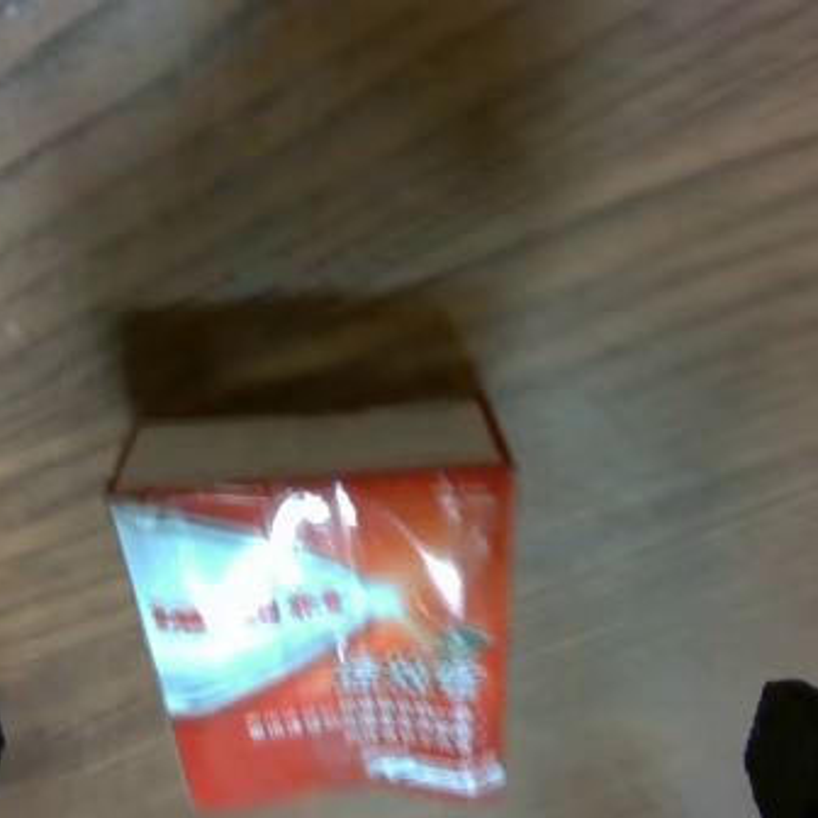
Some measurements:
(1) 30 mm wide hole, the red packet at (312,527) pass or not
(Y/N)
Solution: N
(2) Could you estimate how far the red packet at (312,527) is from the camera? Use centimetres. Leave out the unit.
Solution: 13.6
